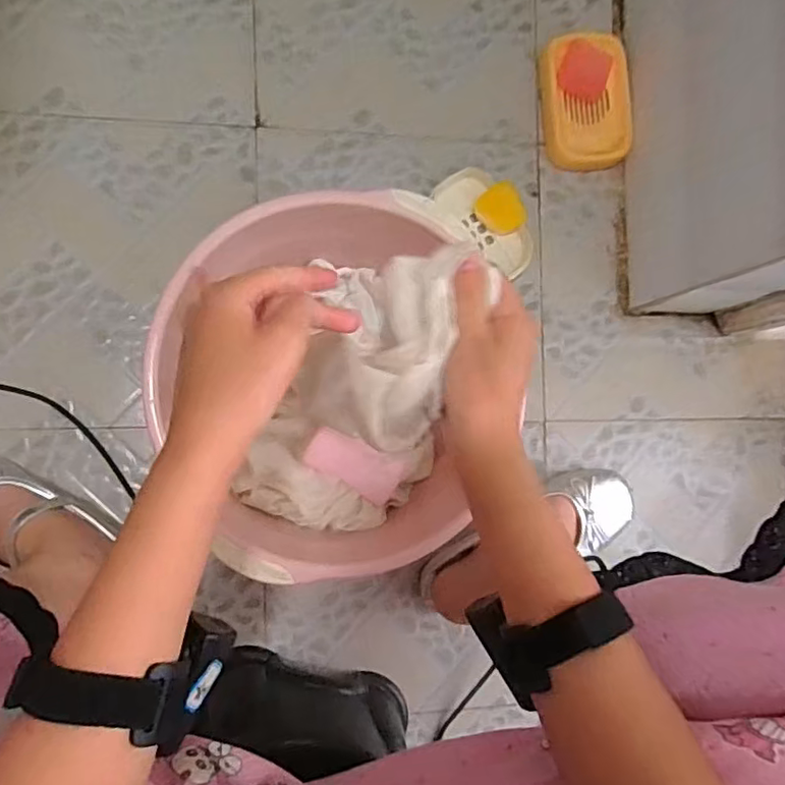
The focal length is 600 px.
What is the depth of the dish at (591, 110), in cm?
62.5
